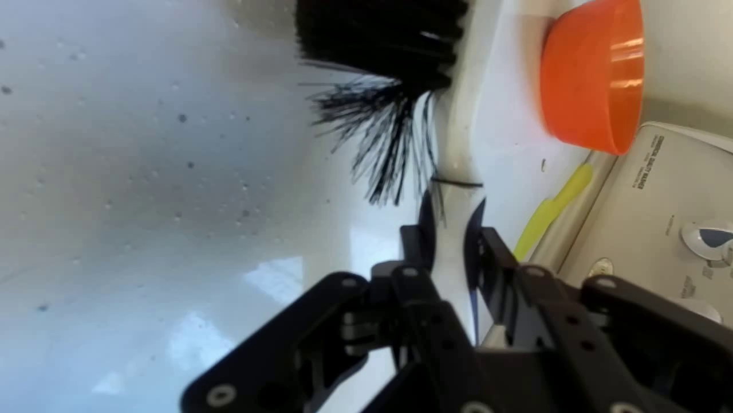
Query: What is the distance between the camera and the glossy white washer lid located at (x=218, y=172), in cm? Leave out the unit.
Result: 13.9
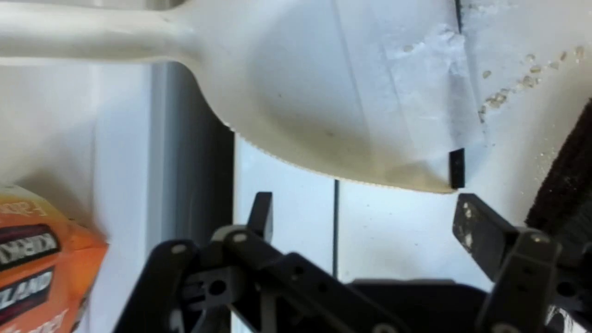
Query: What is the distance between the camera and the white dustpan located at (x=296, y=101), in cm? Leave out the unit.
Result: 27.2
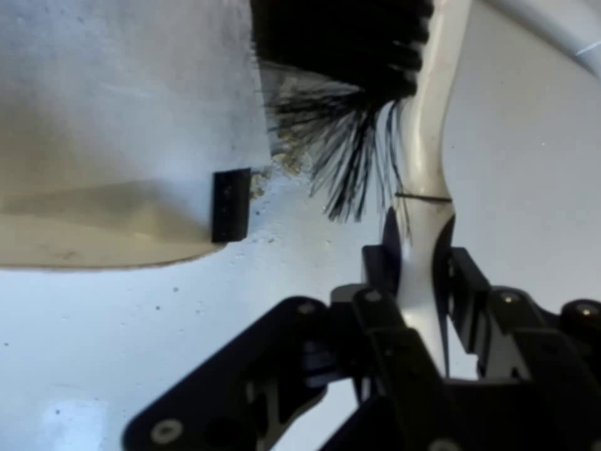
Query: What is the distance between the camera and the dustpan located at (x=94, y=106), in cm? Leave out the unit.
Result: 17.0
